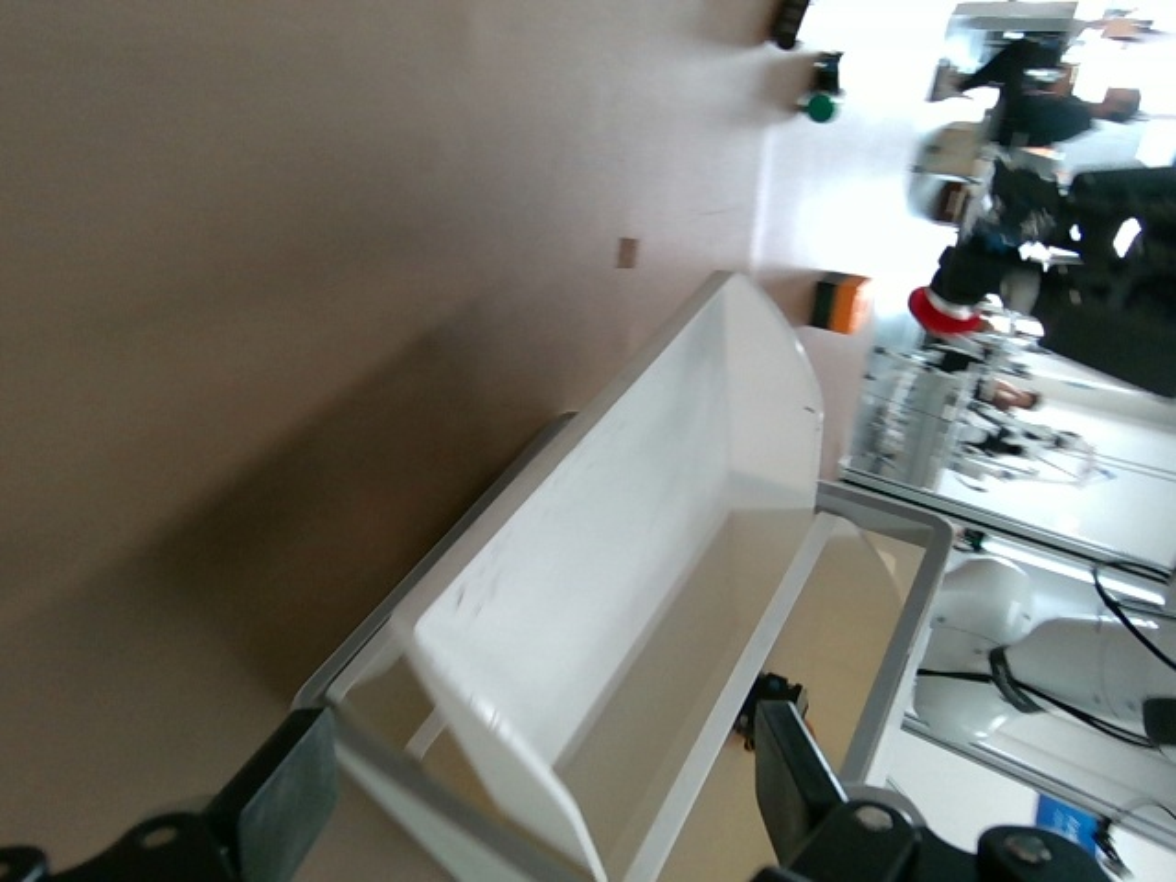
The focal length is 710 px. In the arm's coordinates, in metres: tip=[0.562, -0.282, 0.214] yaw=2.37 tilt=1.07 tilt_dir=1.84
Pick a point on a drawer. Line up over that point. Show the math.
Drawer: at (625, 570)
Spot straight below the gripper: (62, 454)
Offset right in the image ≈ 0.171 m
Offset up in the image ≈ -0.118 m
Image right, in the arm's axes = (cos(yaw), sin(yaw)) = (cos(2.37), sin(2.37)) = (-0.717, 0.697)
Image up, in the arm's axes = (-sin(yaw), cos(yaw)) = (-0.697, -0.717)
Move = offset right × image right + offset up × image up = 0.171 × (-0.717, 0.697) + (-0.118) × (-0.697, -0.717) = (-0.040, 0.204) m
New position = tip + move = (0.562, -0.282) + (-0.040, 0.204) = (0.522, -0.078) m
Length of the move = √((-0.040)² + 0.204²) = 0.208 m
Lined up before the move (within 0.02 m)? 0.208 ≥ 0.02, so no
